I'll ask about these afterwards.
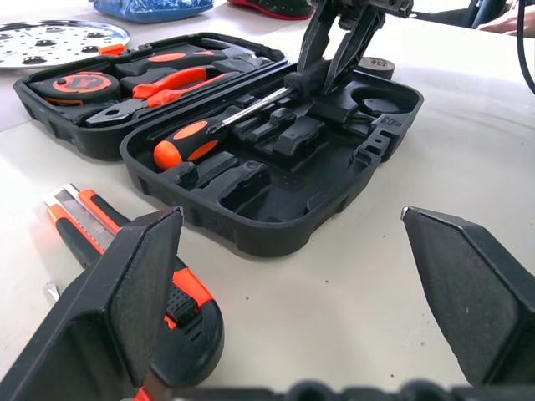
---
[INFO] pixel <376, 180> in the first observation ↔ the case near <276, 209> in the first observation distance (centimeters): 9
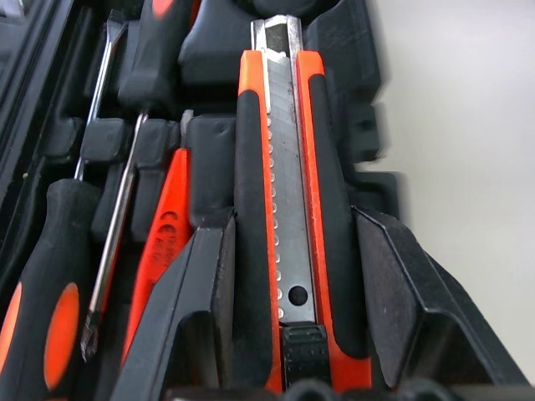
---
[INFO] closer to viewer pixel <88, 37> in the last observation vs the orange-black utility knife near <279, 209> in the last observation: orange-black utility knife near <279, 209> in the last observation
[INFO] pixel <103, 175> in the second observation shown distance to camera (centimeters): 13
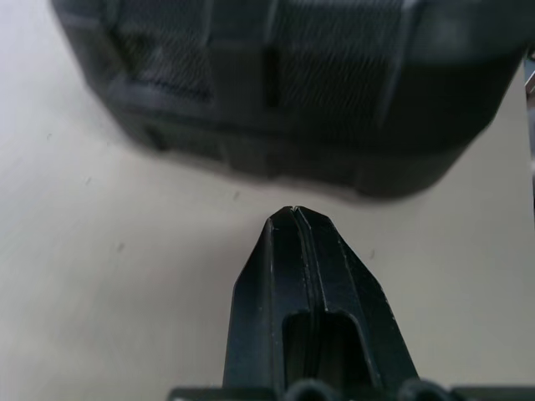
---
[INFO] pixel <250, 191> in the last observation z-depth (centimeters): 11
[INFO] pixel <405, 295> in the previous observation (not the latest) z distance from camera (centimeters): 7
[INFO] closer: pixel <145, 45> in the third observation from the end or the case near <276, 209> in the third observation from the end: case near <276, 209> in the third observation from the end
